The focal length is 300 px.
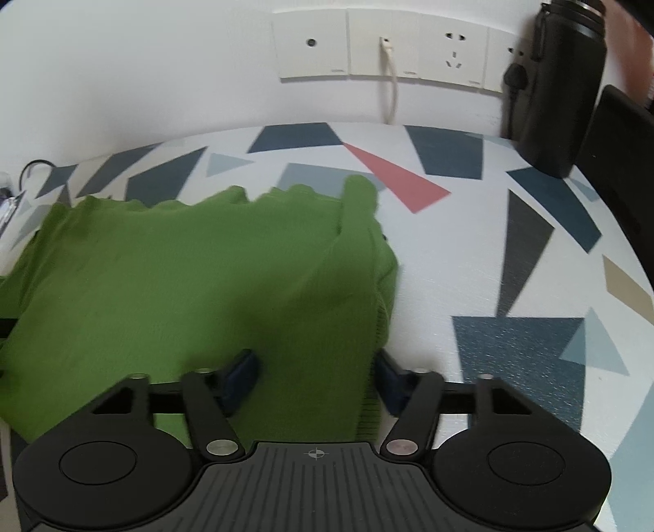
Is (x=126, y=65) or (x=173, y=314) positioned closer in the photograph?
(x=173, y=314)

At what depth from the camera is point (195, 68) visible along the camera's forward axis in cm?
30.4

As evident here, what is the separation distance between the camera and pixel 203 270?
0.16 metres

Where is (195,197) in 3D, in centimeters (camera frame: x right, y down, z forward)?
(-11.5, -8.4, 27.6)

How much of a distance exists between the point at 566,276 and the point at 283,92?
0.37 m

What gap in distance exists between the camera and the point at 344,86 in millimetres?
319

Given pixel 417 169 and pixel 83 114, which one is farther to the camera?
pixel 83 114

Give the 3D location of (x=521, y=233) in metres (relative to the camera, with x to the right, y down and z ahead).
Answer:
(0.180, -0.043, 0.214)

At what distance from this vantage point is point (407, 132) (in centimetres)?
32.6

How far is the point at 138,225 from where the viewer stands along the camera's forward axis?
18.1 cm

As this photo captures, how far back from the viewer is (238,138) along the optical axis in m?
0.35

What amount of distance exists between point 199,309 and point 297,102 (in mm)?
318

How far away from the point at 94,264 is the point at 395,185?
0.836 ft

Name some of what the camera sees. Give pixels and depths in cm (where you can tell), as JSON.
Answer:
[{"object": "black bottle", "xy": [560, 82]}, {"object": "white tabletop", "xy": [449, 254], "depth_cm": 20.6}]

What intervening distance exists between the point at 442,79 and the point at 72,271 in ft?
1.41

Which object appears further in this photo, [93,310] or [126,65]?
[126,65]

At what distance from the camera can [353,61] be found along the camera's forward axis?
290 millimetres

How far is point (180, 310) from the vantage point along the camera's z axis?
145mm
